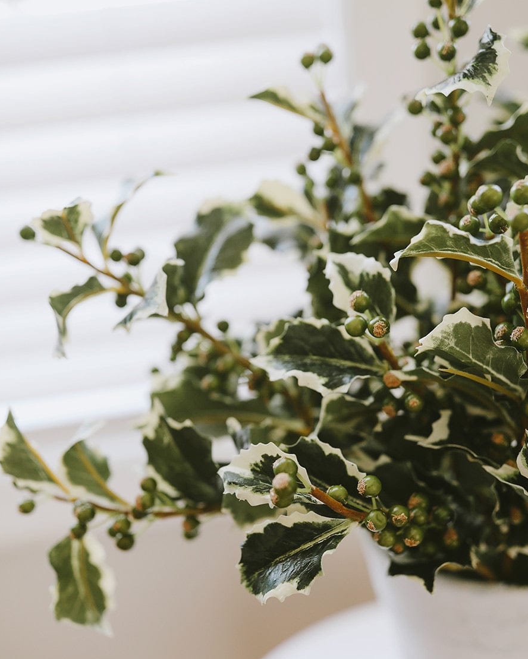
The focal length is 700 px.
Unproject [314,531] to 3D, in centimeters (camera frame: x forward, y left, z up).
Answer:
(33, -2, -10)

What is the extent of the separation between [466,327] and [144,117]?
59 centimetres

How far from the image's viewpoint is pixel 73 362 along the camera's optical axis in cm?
90

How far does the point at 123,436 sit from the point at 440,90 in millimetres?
673

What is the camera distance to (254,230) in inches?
20.6

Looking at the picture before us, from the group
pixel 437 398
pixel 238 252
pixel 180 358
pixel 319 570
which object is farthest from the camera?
pixel 180 358

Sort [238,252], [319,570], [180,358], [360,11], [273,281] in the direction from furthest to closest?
1. [273,281]
2. [360,11]
3. [180,358]
4. [238,252]
5. [319,570]

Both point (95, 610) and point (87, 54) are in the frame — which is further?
point (87, 54)

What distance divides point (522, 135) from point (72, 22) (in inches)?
21.1

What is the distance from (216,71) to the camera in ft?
2.65

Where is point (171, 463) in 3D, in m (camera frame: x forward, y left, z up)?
(0.44, 0.06, -0.09)

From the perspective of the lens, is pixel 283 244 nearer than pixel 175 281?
No

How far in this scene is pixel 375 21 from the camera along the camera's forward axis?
768 mm

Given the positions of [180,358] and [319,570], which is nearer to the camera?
[319,570]

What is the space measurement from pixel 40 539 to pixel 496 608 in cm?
60

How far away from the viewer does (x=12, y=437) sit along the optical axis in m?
0.44

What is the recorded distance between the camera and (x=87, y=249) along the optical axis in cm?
95

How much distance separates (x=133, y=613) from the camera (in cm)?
87

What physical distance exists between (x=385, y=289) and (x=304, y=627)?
26.2 inches

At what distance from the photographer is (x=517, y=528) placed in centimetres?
43

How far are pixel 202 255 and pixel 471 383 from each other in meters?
0.20

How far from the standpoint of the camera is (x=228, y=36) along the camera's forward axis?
793 mm

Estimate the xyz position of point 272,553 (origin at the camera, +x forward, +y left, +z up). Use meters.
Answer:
(0.33, 0.00, -0.11)
